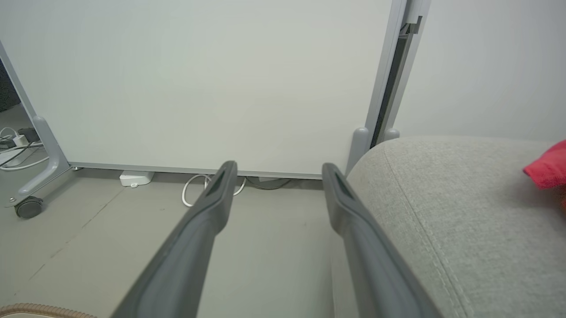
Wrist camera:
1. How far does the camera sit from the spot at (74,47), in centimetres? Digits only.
51.0
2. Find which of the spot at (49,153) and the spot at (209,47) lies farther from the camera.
spot at (49,153)
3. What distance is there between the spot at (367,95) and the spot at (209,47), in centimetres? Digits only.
39.7
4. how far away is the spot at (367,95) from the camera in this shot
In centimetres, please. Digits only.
53.8
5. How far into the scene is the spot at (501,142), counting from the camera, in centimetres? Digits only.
27.4
